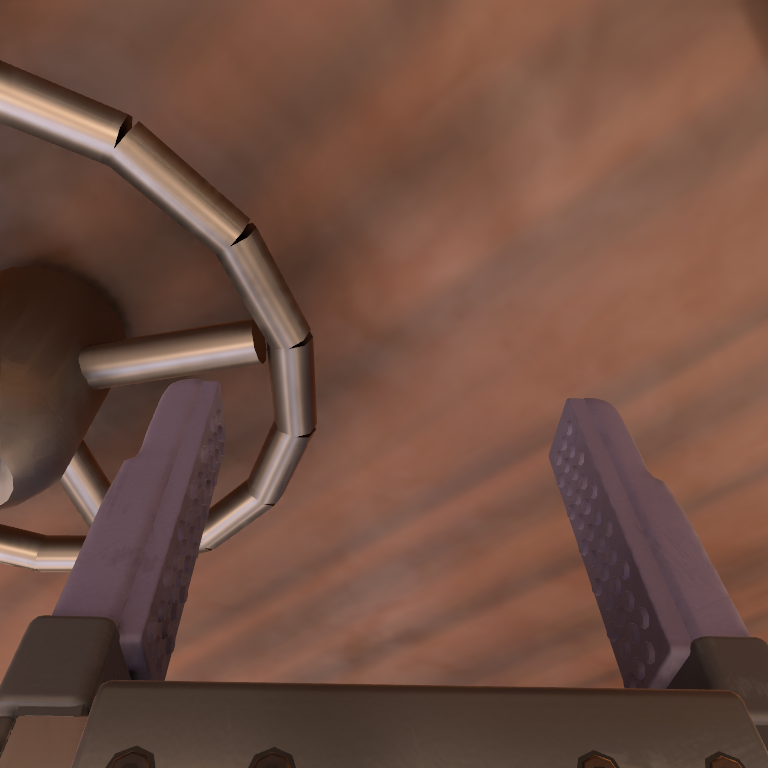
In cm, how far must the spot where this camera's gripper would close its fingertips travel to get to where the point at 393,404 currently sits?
8.0

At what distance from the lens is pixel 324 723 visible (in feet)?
0.205

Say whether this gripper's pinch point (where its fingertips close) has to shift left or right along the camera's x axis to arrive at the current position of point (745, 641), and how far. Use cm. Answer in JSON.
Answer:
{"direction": "right", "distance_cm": 4.6}

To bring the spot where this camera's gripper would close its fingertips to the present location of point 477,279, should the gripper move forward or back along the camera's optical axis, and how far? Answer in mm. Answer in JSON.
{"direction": "forward", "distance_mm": 52}

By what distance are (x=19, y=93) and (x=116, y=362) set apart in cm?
6.3

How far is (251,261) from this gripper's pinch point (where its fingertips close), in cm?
4.9

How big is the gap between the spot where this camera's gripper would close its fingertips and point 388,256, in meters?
0.065

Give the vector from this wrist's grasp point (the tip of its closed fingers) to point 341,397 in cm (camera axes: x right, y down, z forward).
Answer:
(-1.6, -0.3, 7.8)

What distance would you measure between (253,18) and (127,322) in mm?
93

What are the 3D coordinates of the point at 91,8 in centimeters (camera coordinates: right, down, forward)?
(-6.6, -8.4, 14.0)

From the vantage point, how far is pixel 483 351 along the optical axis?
0.649ft

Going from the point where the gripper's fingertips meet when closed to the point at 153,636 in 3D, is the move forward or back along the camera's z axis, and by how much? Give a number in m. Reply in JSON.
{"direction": "back", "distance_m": 0.048}

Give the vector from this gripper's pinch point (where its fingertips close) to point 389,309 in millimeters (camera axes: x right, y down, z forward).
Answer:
(0, -30, 58)

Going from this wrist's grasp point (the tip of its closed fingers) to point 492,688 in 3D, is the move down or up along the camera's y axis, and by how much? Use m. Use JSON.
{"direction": "down", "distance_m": 0.025}

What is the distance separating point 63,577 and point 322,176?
8.10 inches

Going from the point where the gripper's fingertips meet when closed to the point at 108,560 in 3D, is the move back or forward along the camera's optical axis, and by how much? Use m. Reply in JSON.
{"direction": "back", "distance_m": 0.043}

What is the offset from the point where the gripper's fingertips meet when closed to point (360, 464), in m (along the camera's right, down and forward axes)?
(-0.010, 0.022, 0.096)

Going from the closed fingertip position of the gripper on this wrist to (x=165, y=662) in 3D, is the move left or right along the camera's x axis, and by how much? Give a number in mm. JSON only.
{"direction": "left", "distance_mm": 33}

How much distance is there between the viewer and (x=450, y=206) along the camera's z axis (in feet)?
0.555

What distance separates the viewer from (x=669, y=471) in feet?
0.759
